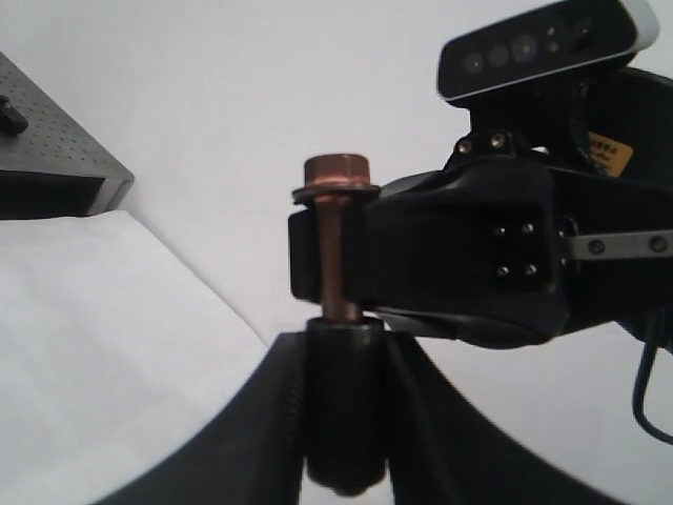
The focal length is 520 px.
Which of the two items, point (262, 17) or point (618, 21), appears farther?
point (262, 17)

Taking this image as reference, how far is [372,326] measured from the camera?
10.9cm

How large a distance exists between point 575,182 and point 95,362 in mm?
548

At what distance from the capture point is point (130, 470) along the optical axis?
1.582ft

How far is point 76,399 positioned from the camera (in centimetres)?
50.8

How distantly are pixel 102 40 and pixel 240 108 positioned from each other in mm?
281

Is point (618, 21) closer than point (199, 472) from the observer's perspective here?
No

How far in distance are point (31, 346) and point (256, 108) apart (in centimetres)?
43.5

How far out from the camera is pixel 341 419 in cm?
10.5

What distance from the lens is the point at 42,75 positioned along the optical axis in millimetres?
921

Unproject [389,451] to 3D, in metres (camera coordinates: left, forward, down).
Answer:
(-0.010, 0.103, 0.044)

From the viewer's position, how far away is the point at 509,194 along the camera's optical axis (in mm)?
137

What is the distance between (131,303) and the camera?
0.69m

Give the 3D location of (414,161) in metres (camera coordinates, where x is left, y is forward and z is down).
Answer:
(-0.106, 0.707, -0.094)

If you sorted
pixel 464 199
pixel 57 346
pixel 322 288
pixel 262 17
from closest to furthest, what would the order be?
pixel 322 288
pixel 464 199
pixel 57 346
pixel 262 17

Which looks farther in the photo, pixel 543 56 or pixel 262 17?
pixel 262 17

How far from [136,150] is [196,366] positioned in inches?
15.66

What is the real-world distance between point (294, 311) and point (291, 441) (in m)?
0.72

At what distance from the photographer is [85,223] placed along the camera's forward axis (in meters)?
0.78

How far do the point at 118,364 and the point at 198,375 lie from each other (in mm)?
105

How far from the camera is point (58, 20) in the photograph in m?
0.89

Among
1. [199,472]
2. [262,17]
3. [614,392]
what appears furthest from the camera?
[262,17]

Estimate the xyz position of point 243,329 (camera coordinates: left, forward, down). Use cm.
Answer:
(14.7, 81.6, 15.6)
